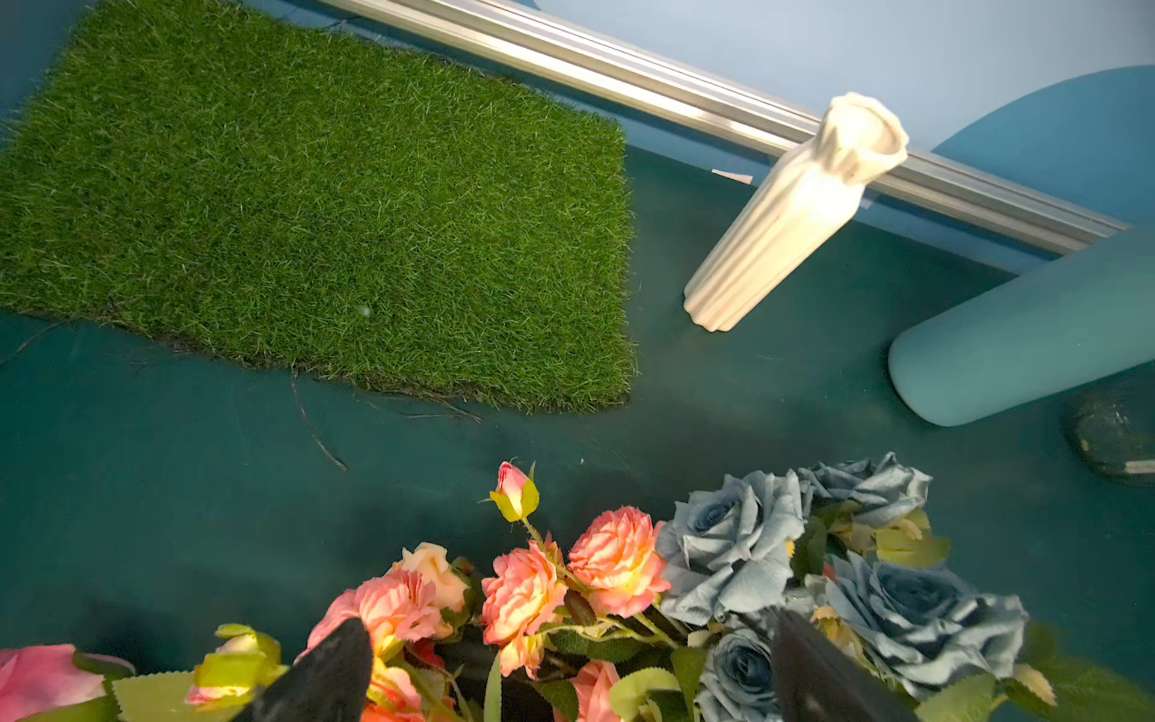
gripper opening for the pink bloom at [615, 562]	58mm.
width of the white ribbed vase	51mm.
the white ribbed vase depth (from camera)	242mm.
